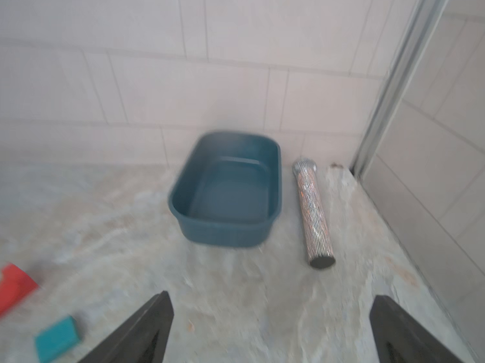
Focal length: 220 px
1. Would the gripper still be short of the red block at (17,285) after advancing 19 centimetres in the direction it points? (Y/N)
N
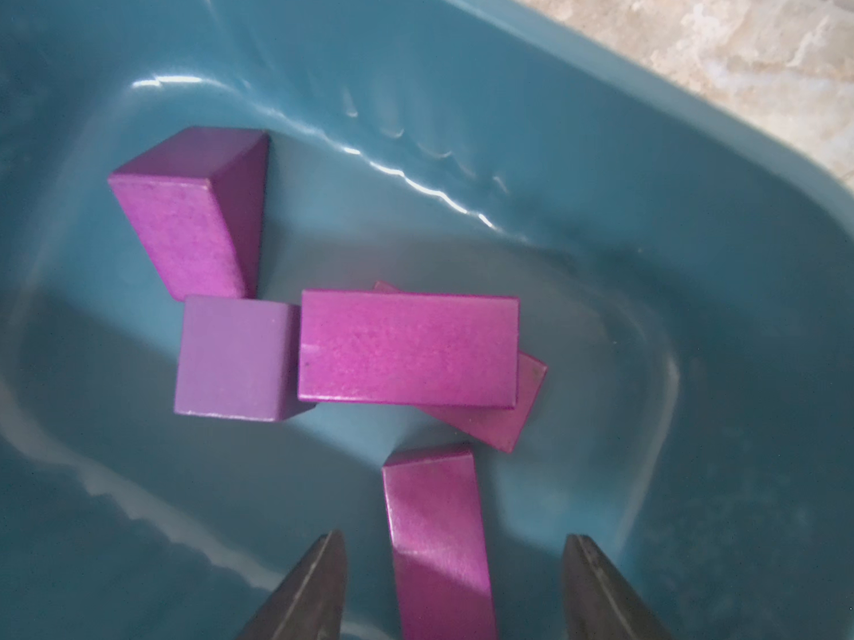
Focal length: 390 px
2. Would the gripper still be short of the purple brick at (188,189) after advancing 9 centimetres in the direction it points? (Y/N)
N
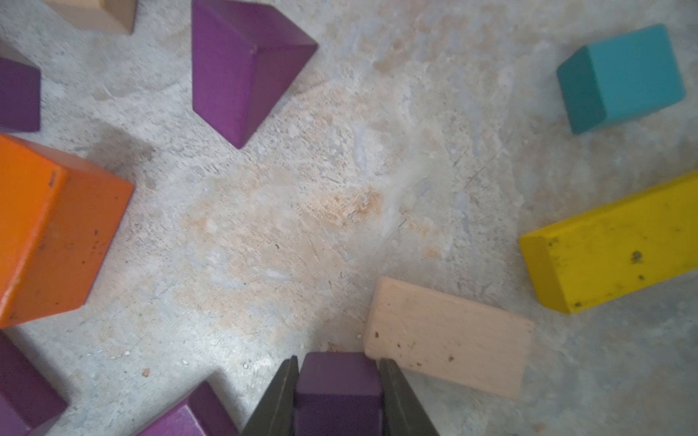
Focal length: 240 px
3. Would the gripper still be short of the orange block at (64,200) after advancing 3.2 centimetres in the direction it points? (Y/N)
N
